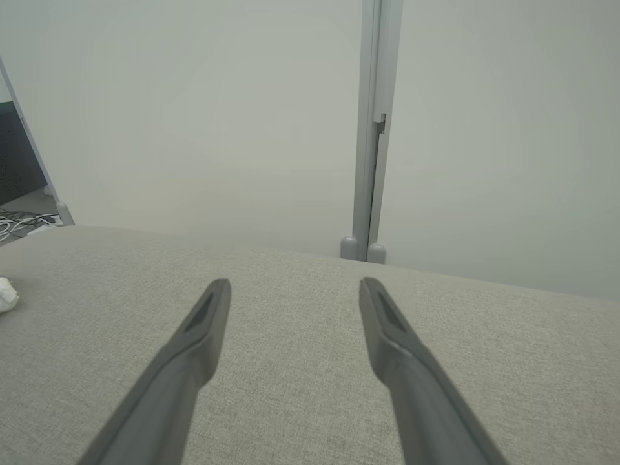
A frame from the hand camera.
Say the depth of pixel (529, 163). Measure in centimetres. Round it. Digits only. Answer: 56
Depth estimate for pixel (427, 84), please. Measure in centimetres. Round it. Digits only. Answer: 56
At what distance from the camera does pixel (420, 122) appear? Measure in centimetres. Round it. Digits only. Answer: 58
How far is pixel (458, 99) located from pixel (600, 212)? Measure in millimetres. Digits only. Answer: 305
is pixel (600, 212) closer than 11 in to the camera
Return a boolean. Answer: False
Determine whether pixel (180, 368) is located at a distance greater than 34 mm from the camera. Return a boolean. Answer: True
